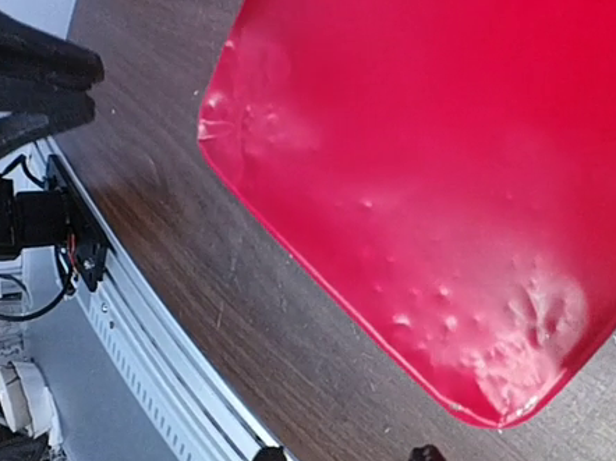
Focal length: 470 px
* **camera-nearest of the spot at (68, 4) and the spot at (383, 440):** the spot at (383, 440)
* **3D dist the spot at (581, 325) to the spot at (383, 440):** 15.7 centimeters
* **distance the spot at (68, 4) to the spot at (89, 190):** 27.1 centimeters
